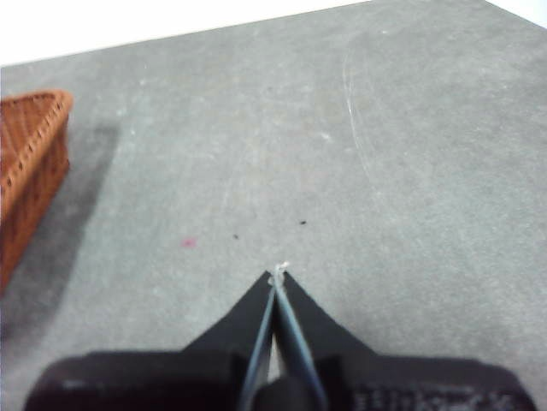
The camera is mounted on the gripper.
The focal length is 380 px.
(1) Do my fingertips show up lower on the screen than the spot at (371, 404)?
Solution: No.
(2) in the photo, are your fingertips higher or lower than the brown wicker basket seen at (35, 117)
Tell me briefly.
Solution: In the photo, the fingertips appear lower than the brown wicker basket seen at (35, 117).
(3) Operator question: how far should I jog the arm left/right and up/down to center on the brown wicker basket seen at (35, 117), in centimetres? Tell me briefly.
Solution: 23 centimeters to the left and 2 centimeters up, roughly.
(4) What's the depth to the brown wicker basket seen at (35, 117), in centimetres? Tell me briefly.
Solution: 36 centimeters, roughly.
